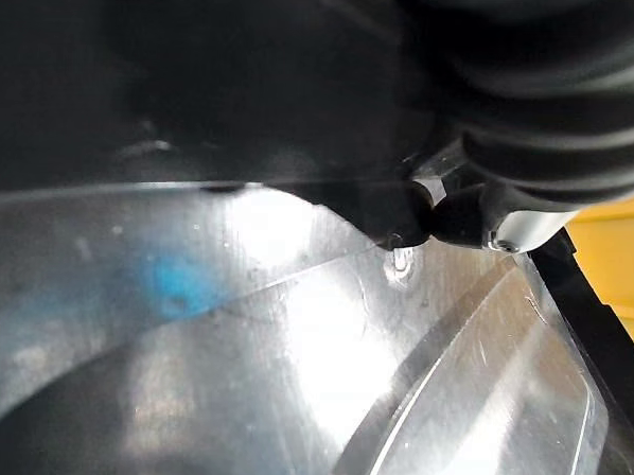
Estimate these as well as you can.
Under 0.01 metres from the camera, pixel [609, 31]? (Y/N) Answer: N
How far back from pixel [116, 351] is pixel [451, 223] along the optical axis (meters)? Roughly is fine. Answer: 0.04
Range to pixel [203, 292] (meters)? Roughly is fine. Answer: 0.05
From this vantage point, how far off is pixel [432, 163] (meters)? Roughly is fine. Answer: 0.08
